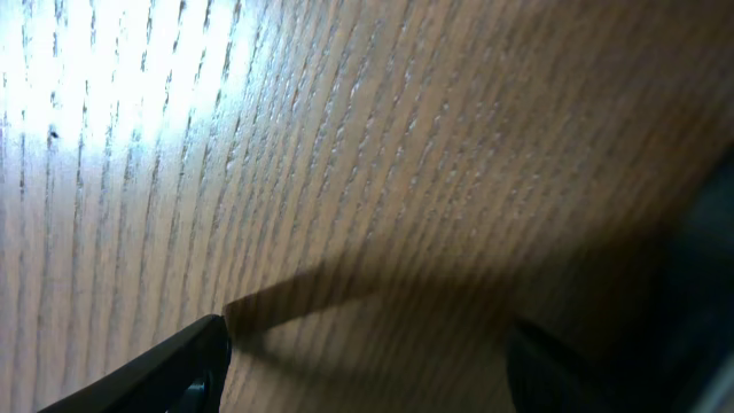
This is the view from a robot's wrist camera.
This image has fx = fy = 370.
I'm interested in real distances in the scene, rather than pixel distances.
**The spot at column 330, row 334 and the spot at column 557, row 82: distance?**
0.082 m

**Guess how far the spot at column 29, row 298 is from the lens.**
0.100 m

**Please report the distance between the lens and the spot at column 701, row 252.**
0.088 m

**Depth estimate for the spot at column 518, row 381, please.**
0.089 m

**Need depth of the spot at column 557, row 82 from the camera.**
0.076 m

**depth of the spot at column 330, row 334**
0.101 m

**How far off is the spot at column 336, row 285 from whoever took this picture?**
0.095 m

